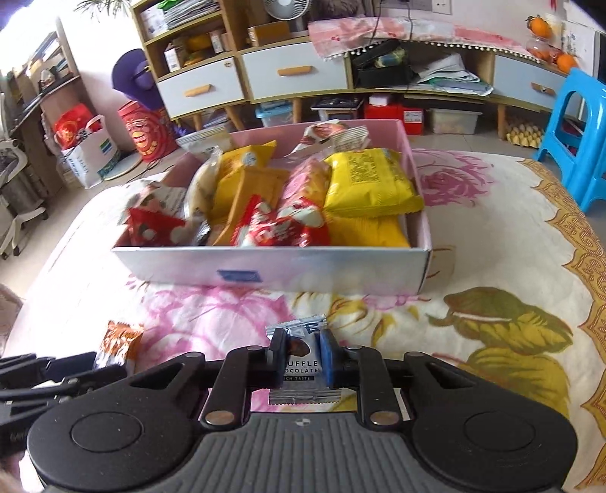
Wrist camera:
Query: From this vantage point, how far off is pixel (462, 321), in cm? Format: JSON
Result: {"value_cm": 16.3}
Query: How far back from the lens is pixel (180, 128), in cm? Format: JSON
Result: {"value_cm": 110.8}
Query: how far between pixel (214, 198) and pixel (145, 136)
Use cm. Format: JSON
Result: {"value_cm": 127.6}
Query: distance from pixel (462, 321) to pixel (364, 73), in cm? Format: JSON
Result: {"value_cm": 94.4}
Query: Given pixel (145, 136) and pixel (364, 73), return the one farther from the camera. Format: JSON
Result: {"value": "pixel (145, 136)"}
Query: Tell me how far into the scene pixel (467, 158) sits, measured from the camera. Use cm. Format: JSON
Result: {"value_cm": 27.8}
